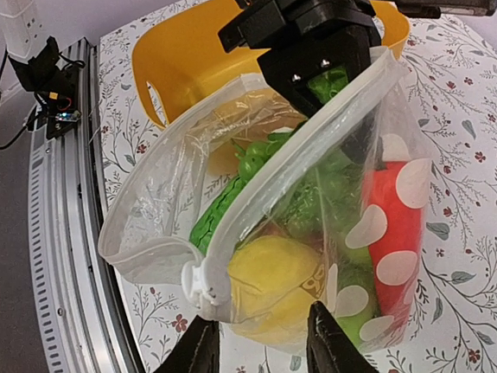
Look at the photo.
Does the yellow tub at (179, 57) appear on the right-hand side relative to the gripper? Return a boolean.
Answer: False
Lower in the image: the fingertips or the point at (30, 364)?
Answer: The point at (30, 364).
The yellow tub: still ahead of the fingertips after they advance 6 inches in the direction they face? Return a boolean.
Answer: True
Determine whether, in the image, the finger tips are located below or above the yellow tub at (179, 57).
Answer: Below.
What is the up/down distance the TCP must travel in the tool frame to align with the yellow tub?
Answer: 2.3 inches up.
